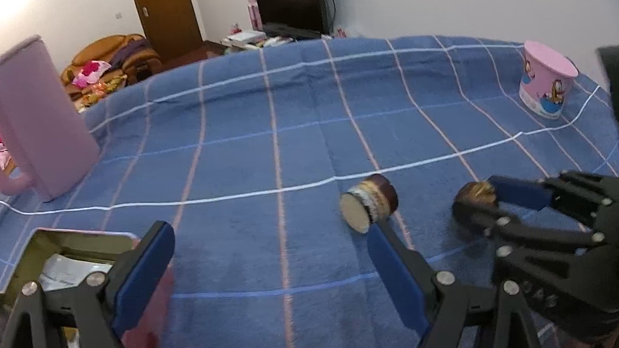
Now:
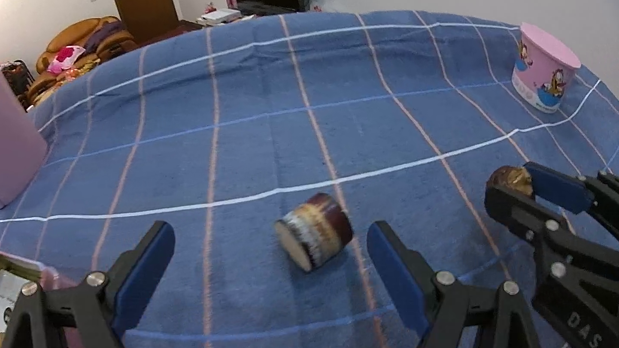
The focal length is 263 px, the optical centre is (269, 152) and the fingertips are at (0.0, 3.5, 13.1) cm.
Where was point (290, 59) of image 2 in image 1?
[333, 77]
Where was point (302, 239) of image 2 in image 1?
[364, 203]
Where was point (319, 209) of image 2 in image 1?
[374, 183]
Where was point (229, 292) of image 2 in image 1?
[303, 254]
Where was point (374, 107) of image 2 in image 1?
[404, 117]
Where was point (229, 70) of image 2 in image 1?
[283, 85]
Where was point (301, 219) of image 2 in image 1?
[362, 190]
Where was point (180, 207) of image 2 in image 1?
[252, 192]
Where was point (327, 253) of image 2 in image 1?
[381, 216]
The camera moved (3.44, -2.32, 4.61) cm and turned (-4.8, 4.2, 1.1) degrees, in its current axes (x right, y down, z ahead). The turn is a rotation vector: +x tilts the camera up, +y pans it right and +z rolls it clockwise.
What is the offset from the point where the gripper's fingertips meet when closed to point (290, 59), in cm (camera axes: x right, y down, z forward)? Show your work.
Match in image 1: (333, 77)
Lens distortion: too large to triangulate
Depth by eye ≈ 26.7 cm
Right of the camera ≈ 2.3 cm
Down from the camera ≈ -9.8 cm
From the fingertips = (right, down, depth) − fingertips = (2.3, -9.8, 26.7) − (0.0, 3.5, 13.1) = (2.3, -13.3, 13.6) cm
Between the fingers? no
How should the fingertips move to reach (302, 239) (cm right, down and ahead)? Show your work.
Match in image 1: (364, 203)
Lens distortion: small
Corrected for the turn = (364, 203) rotated by (4.8, -4.2, -1.1) degrees = (342, 178)
Shift in y = 178 − 239 = -61 px
Pixels from centre = 178 − 152 = 26 px
Depth = (focal length × move down − pixels from centre × move ahead) / shift = (263 × (-2.32) − 26 × 4.61) / (-61) = (-610.16 − 119.86) / (-61) = -730.02 / (-61) = 12.0 cm
Right of the camera ≈ 1.6 cm
Down from the camera ≈ 4.1 cm
From the fingertips = (right, down, depth) − fingertips = (1.6, 4.1, 12.0) − (0.0, 3.5, 13.1) = (1.6, 0.6, -1.1) cm
Between the fingers? yes
